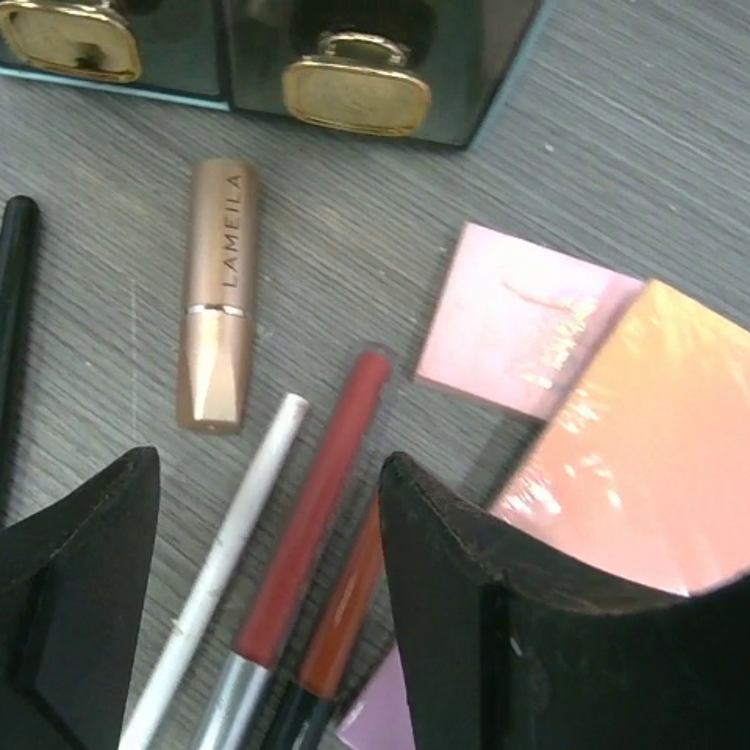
- the gold knob at x=72, y=38 distance along gripper axis: 107 millimeters
- the gold knob at x=72, y=38 lateral offset: left: 52 millimeters
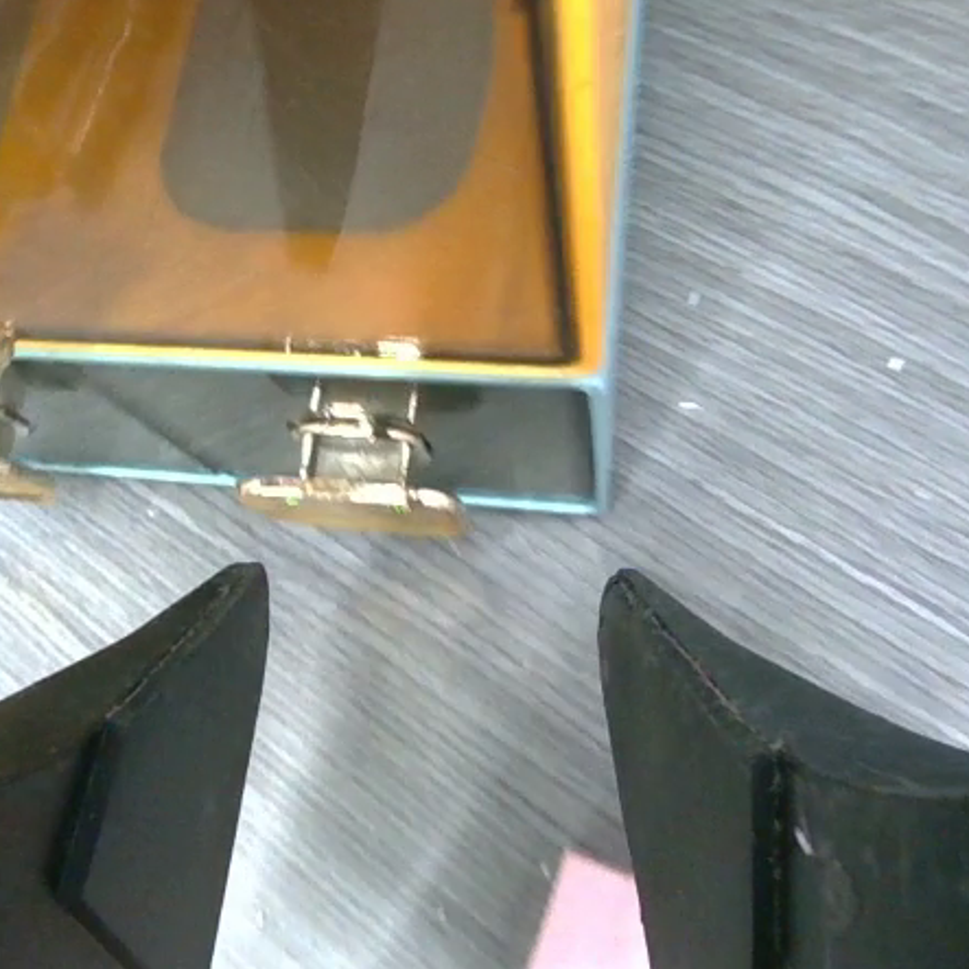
- the small pink card lateral offset: right: 30 millimeters
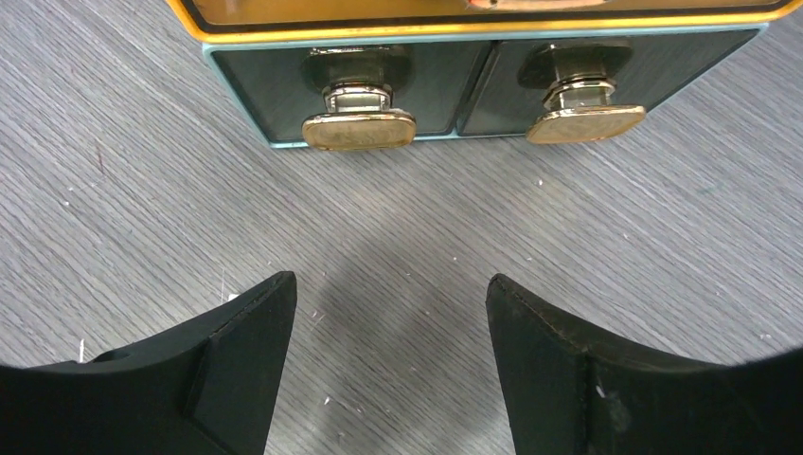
- the gold knob at x=361, y=125 lateral offset: left: 8 millimeters
